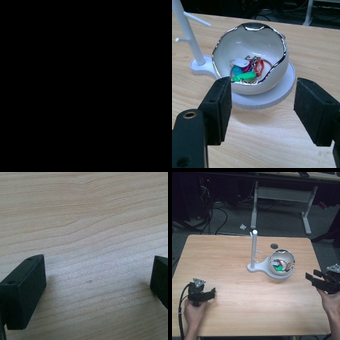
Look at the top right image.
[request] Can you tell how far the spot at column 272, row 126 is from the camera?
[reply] 10.5in
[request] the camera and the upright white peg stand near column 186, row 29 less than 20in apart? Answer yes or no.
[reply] yes
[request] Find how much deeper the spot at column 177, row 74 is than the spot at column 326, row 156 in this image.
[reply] 5.9in
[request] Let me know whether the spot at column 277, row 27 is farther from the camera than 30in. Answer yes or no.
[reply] no
